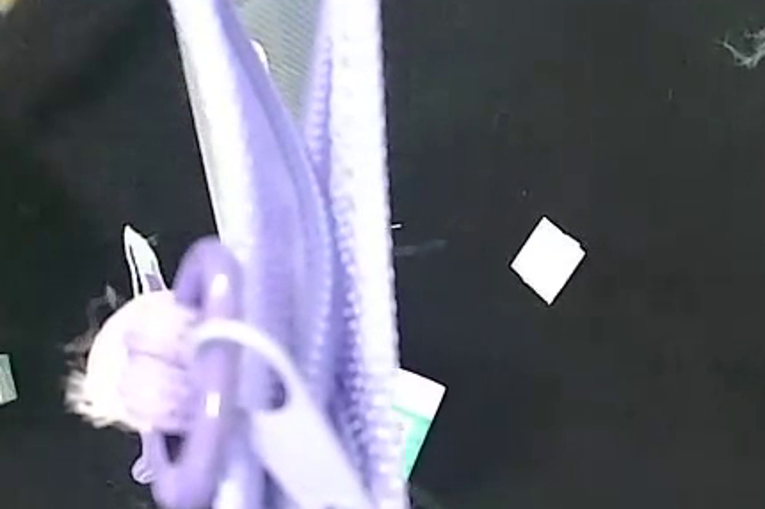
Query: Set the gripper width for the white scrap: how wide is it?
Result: approximately 2.2 cm
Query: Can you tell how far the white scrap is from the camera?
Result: approximately 30.6 cm
